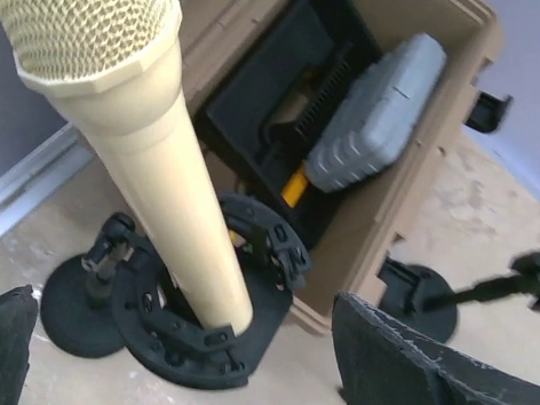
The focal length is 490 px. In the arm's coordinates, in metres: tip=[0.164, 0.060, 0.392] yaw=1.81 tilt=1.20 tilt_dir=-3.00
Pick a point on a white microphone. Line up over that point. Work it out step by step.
White microphone: at (87, 6)
Where the gripper would land: (140, 340)
Gap right in the image ≈ -0.036 m
Gap up in the image ≈ 0.060 m
Image right, in the arm's axes = (cos(yaw), sin(yaw)) = (cos(1.81), sin(1.81)) = (-0.237, 0.972)
Image up, in the arm's axes = (-sin(yaw), cos(yaw)) = (-0.972, -0.237)
Move = gap right × image right + gap up × image up = -0.036 × (-0.237, 0.972) + 0.060 × (-0.972, -0.237) = (-0.050, -0.049) m
New position = tip + move = (0.164, 0.060) + (-0.050, -0.049) = (0.114, 0.011) m
Distance to move = √((-0.050)² + (-0.049)²) = 0.070 m
Lined up already (within 0.02 m)? 0.070 ≥ 0.02, so no
